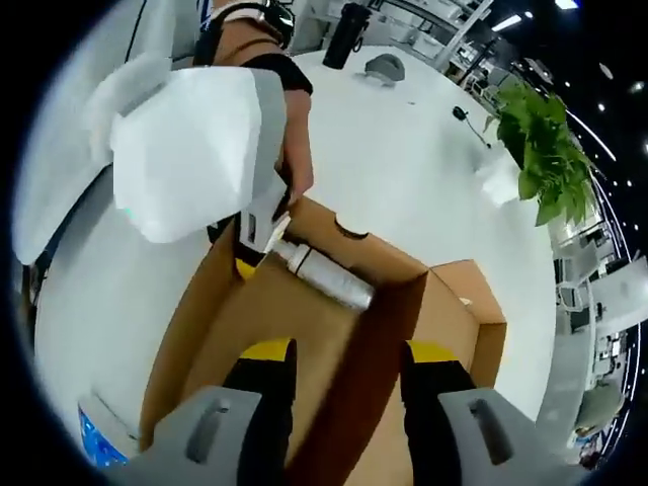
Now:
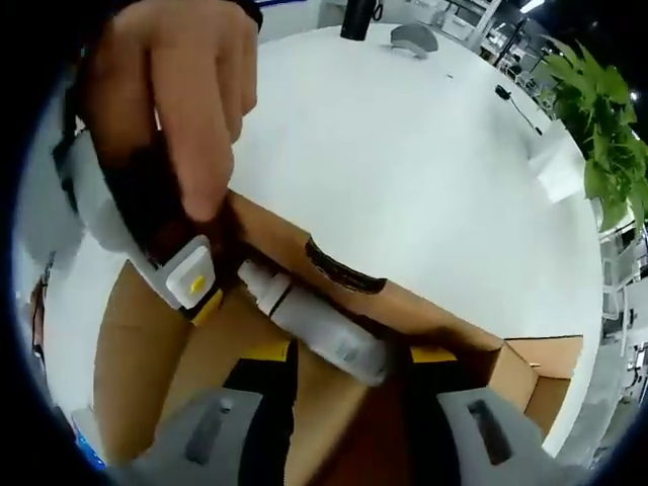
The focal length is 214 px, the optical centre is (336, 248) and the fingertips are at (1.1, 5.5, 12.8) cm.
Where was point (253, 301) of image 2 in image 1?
[284, 263]
